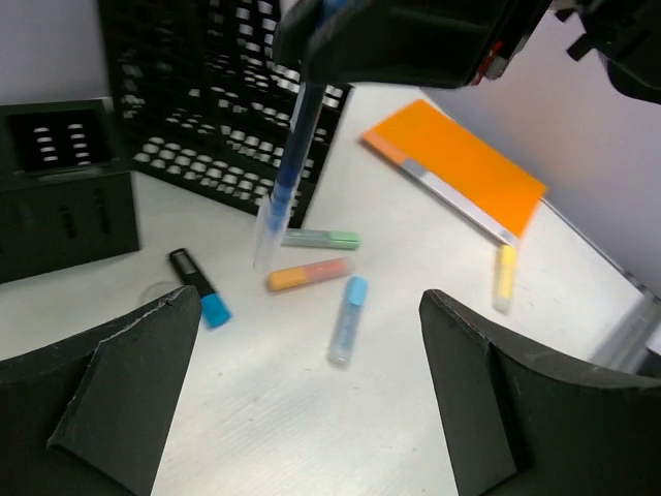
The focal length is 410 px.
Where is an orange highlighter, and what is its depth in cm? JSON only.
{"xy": [307, 275], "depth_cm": 49.8}
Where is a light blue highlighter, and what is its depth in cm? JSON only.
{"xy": [347, 318], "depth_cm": 48.2}
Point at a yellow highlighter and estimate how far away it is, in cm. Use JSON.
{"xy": [504, 277], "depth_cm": 59.8}
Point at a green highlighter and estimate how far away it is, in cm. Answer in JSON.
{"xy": [321, 239], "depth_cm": 54.1}
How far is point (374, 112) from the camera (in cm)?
77.4
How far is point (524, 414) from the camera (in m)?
0.07
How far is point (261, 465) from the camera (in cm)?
37.8
